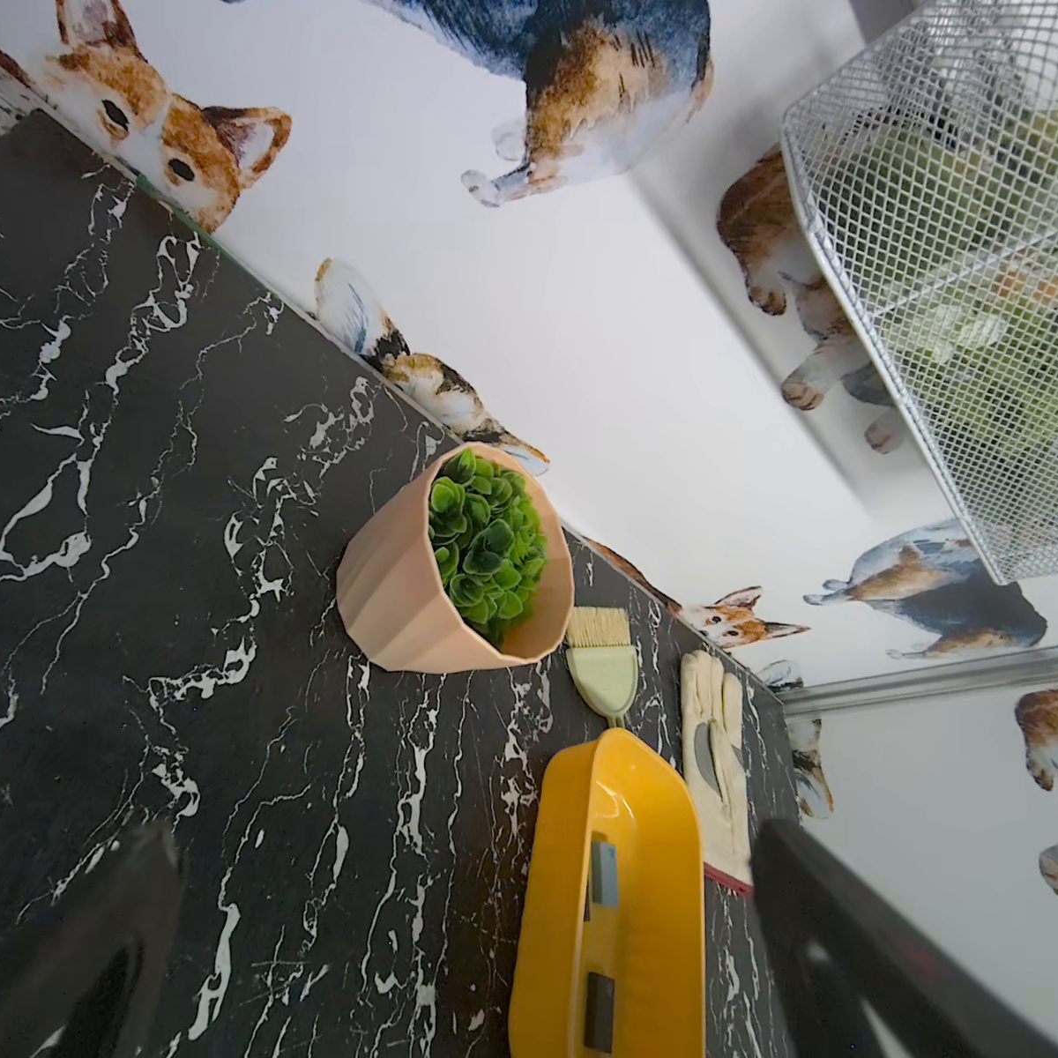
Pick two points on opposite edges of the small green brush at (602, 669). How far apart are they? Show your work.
Actual span ≈ 10.5 cm
Opposite edges: (602, 607), (602, 715)
Apparent span = 715 - 607 = 108 px
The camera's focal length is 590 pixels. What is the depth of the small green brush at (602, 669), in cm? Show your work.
Depth = focal length * actual span / apparent span = 590 * 10.5 / 108 = 57.4 cm
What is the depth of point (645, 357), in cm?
50.9
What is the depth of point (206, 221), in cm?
46.2
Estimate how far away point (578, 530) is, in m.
0.707
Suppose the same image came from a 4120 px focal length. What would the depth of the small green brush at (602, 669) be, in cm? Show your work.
Depth = focal length * actual span / apparent span = 4120 * 10.5 / 108 = 400.6 cm
